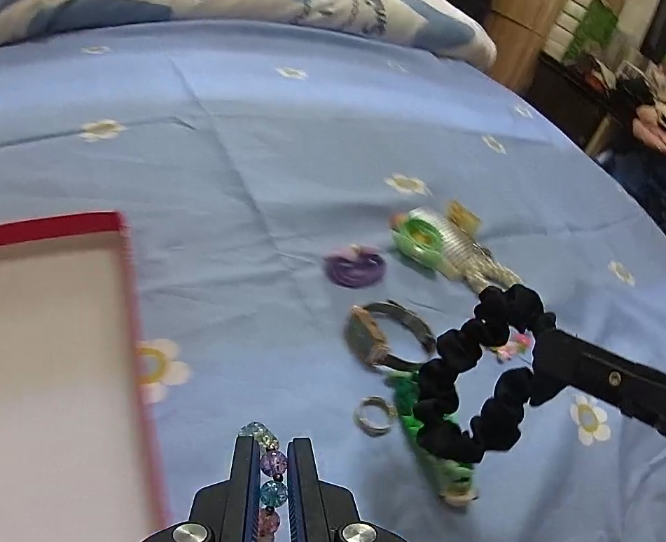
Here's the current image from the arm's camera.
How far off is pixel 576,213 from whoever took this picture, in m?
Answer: Depth: 0.596 metres.
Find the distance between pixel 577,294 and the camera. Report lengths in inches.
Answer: Maybe 16.6 inches.
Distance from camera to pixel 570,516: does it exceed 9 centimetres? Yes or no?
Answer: yes
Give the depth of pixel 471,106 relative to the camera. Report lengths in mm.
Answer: Roughly 811 millimetres from the viewpoint.
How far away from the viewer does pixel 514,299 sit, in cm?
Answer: 19.0 centimetres, roughly.
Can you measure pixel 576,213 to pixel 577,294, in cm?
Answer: It comes to 23.6 centimetres.
